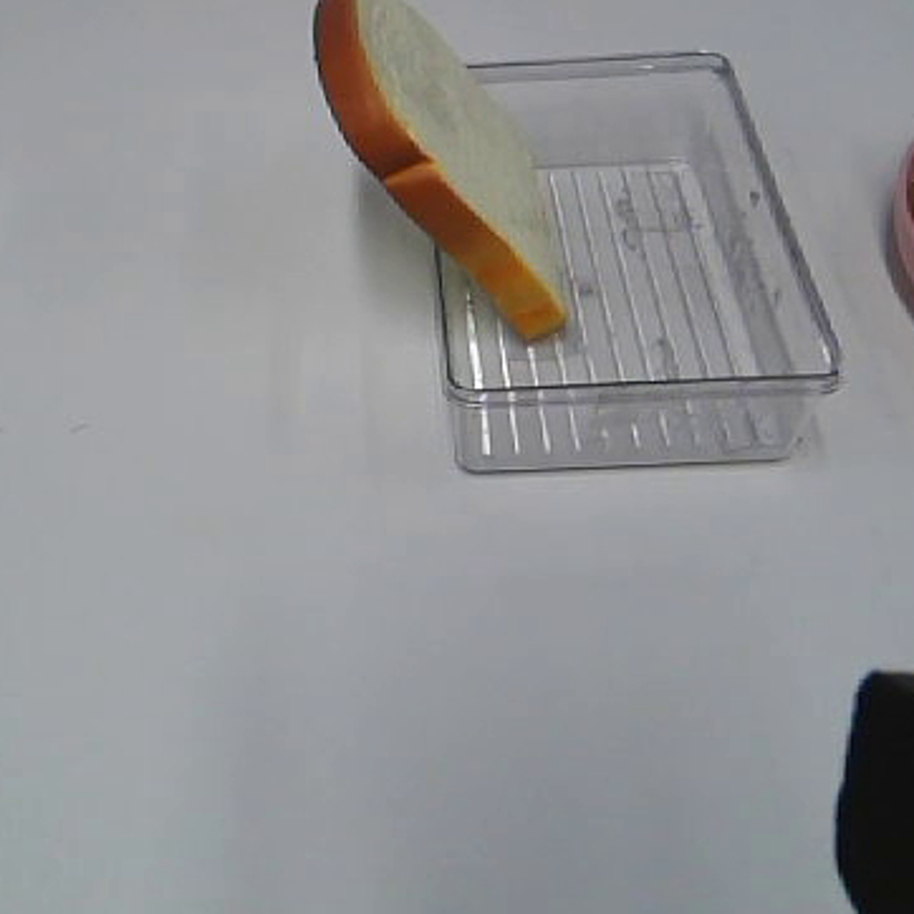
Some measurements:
How far should you strafe to line up with the crust at [534, 306]? (Unit: inches) Count right as positive.
+3.1
For alignment with the bread slice at [410, 109], how should the TCP move sideways and vertically in the tool frame? (Unit: inches) Positive means right and up.
+1.1, +1.0
How far away along the pointing direction is the bread slice at [410, 109] from the gripper fingertips? (Unit: inches)
13.6
If we only count the gripper's forward direction, how far is the crust at [534, 306] from the fingertips? (Unit: inches)
14.2
